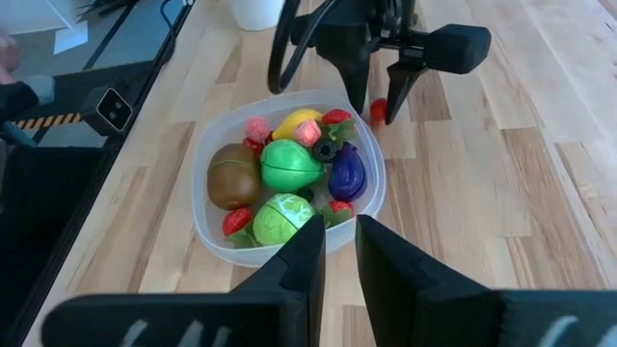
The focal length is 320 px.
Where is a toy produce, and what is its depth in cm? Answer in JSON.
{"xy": [285, 212], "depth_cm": 25.5}
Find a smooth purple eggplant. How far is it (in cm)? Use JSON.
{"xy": [348, 174], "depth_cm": 28.4}
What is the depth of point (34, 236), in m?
0.35
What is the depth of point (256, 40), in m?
0.49
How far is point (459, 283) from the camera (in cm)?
6.1
